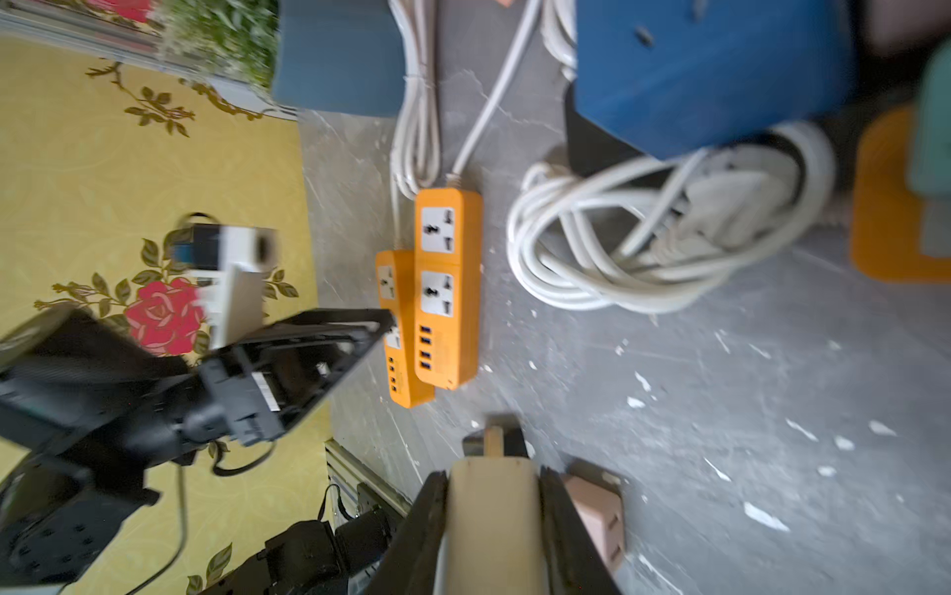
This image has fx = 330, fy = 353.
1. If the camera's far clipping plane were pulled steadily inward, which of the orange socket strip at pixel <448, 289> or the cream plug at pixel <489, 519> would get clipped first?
the orange socket strip
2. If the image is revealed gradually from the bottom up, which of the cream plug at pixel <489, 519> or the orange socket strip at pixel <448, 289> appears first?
the cream plug
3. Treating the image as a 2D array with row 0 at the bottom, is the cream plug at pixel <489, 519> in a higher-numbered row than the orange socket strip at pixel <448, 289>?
no
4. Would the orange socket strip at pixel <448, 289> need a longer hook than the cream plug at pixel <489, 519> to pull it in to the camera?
yes
